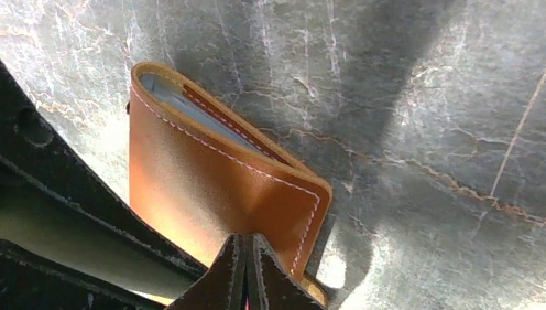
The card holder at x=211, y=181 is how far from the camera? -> 0.146 meters
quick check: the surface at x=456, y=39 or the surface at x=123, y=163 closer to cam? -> The surface at x=456, y=39
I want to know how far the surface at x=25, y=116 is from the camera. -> 0.100 meters
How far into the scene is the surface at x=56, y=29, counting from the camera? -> 0.205 meters
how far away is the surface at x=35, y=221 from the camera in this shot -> 0.106 meters
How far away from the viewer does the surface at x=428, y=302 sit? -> 0.128 meters
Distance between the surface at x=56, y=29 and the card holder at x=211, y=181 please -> 0.114 meters
